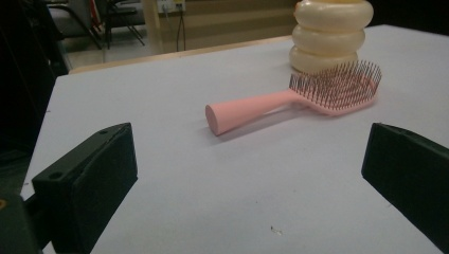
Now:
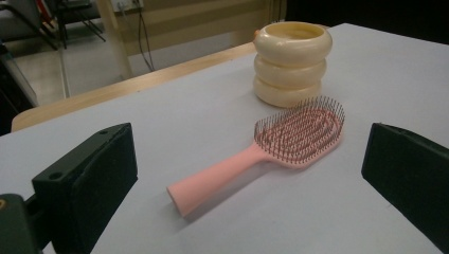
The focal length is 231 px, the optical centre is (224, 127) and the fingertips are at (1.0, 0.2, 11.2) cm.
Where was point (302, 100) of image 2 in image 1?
[338, 64]
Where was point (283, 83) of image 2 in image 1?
[320, 49]
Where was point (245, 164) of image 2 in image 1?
[279, 100]
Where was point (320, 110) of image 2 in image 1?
[356, 72]
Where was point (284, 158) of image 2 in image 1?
[317, 102]
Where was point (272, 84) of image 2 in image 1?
[309, 51]
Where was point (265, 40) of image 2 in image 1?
[306, 8]
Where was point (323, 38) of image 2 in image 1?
[365, 5]
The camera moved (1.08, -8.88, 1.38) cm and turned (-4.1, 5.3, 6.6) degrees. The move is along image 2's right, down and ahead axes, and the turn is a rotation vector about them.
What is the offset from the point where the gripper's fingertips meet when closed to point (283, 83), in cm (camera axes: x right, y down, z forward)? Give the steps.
In image 1: (320, 49)
Lens distortion: small
Corrected for the turn = (320, 49) rotated by (4.1, -5.3, -6.6) degrees = (288, 24)
Parallax in y = 24 - 83 = -59 px
Pixels from centre = 24 - 127 = -103 px
Depth = (focal length × move down - pixels from centre × move ahead) / parallax = (231 × (-8.88) - (-103) × 1.38) / (-59) = (-2051.28 - (-142.14)) / (-59) = -1909.14 / (-59) = 32.4 cm
Right of the camera = (x - centre x) × depth / focal length = (283 - 224) × 32.4 / 231 = 8.3 cm
Down from the camera = (y - centre y) × depth / focal length = (83 - 127) × 32.4 / 231 = -6.2 cm
From the fingertips = (right, down, depth) - fingertips = (8.3, -6.2, 32.4) - (1.0, 0.2, 11.2) = (7.3, -6.4, 21.2) cm
Is that point where the fingertips would close? no
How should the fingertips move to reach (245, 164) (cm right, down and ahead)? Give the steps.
In image 1: (279, 100)
Lens distortion: small
Corrected for the turn = (279, 100) rotated by (4.1, -5.3, -6.6) degrees = (253, 79)
Parallax in y = 79 - 164 = -85 px
Pixels from centre = 79 - 127 = -48 px
Depth = (focal length × move down - pixels from centre × move ahead) / parallax = (231 × (-8.88) - (-48) × 1.38) / (-85) = (-2051.28 - (-66.24)) / (-85) = -1985.04 / (-85) = 23.4 cm
Right of the camera = (x - centre x) × depth / focal length = (245 - 224) × 23.4 / 231 = 2.1 cm
Down from the camera = (y - centre y) × depth / focal length = (164 - 127) × 23.4 / 231 = 3.7 cm
From the fingertips = (right, down, depth) - fingertips = (2.1, 3.7, 23.4) - (1.0, 0.2, 11.2) = (1.1, 3.5, 12.2) cm
Is that point where the fingertips would close? no
